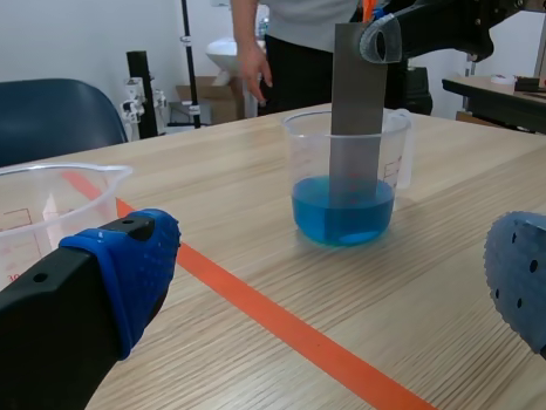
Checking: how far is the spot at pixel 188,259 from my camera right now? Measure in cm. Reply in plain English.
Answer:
Looks like 33.1 cm.
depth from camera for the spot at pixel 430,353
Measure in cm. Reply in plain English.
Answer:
23.0 cm, roughly.
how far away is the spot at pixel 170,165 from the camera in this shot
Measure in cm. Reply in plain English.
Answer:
Looks like 54.1 cm.
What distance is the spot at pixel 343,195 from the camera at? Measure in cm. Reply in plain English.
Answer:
32.2 cm, roughly.
